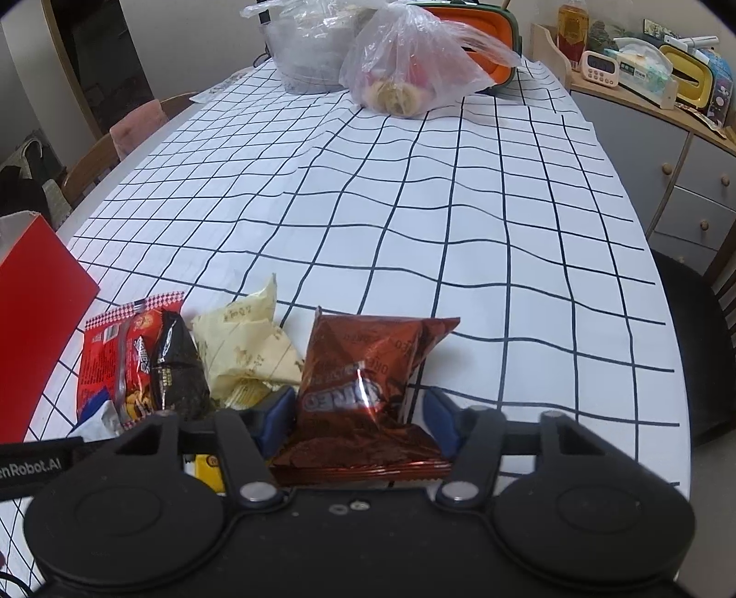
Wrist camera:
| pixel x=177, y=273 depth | 26.6 centimetres |
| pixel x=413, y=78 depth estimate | 34.2 centimetres |
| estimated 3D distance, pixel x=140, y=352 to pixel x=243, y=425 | 14.3 centimetres |
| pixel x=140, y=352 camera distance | 17.8 centimetres |
